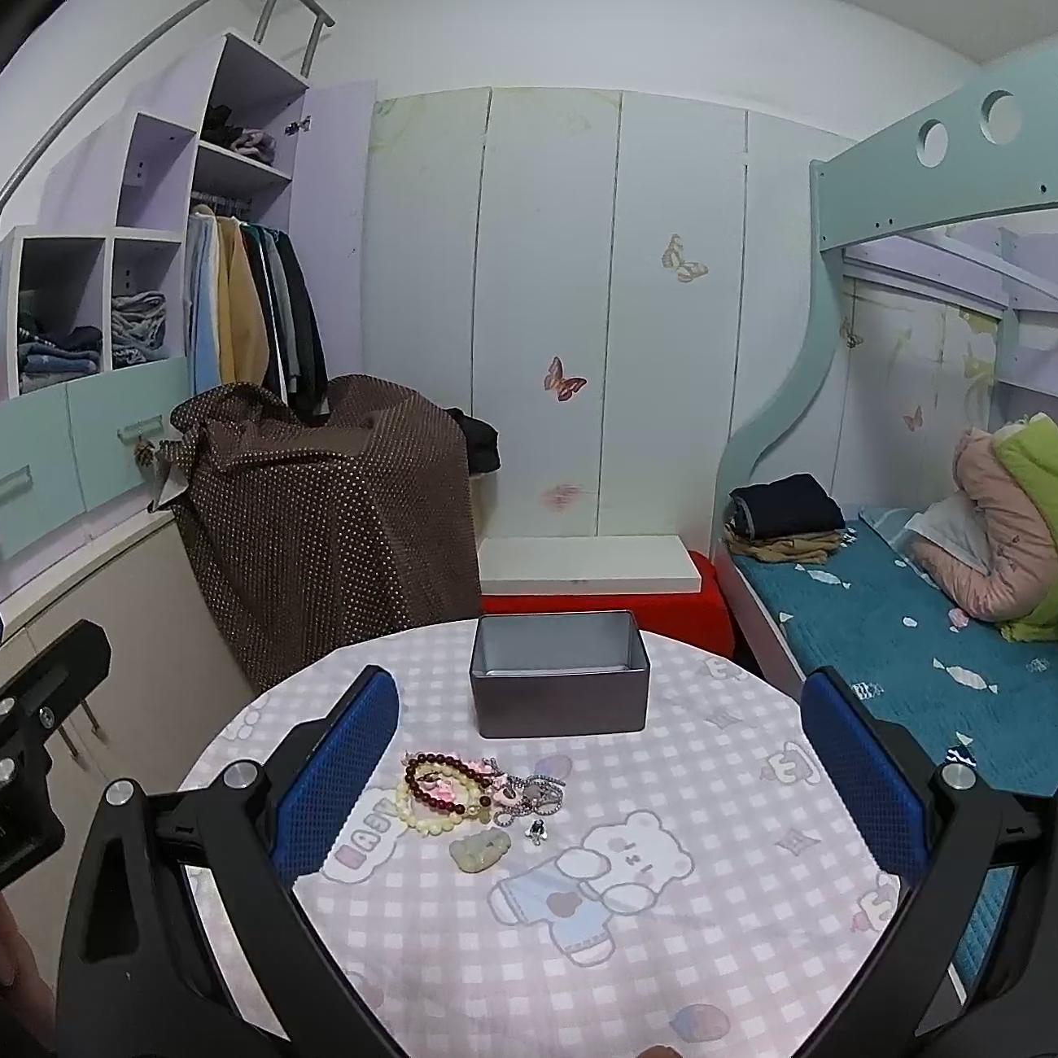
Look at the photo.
**Question:** Which object lies further away from the lens, the box @ (559,688) or the table @ (681,937)?
**Answer:** box

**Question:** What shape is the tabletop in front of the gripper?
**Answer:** Round

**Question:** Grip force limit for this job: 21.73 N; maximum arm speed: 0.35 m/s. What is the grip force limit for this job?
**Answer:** The grip force limit is 21.73 N.

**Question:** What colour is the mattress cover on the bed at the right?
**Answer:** The mattress cover is teal blue.

**Question:** Looking at the picture, what's the actual width of the box @ (559,688), in centimeters? Digits only.
**Answer:** 14.2

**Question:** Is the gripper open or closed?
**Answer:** Open

